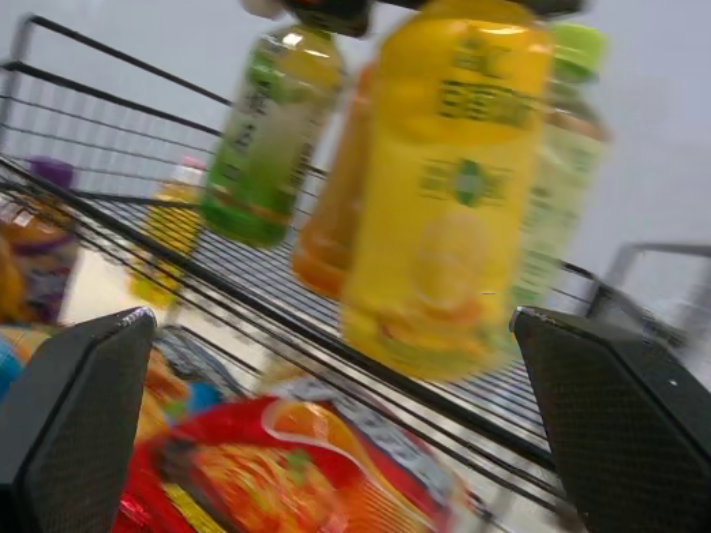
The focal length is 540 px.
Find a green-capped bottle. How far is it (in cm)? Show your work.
Location: (295, 75)
Opposite edges: (228, 117), (314, 148)
Apparent size = √((314 − 228)² + (148 − 117)²) = 91 px
Actual size ≈ 5.3 cm
Depth = focal length × actual size ÷ apparent size = 540 × 5.3 ÷ 91 = 31.5 cm
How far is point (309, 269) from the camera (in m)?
0.280
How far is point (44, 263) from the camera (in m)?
0.345
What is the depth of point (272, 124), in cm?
29.3
